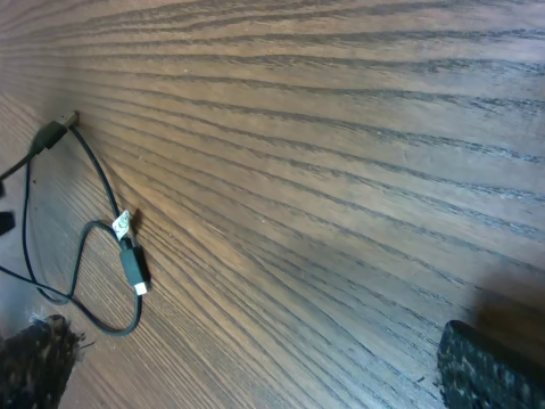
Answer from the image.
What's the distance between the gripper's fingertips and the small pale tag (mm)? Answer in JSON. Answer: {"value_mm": 146}
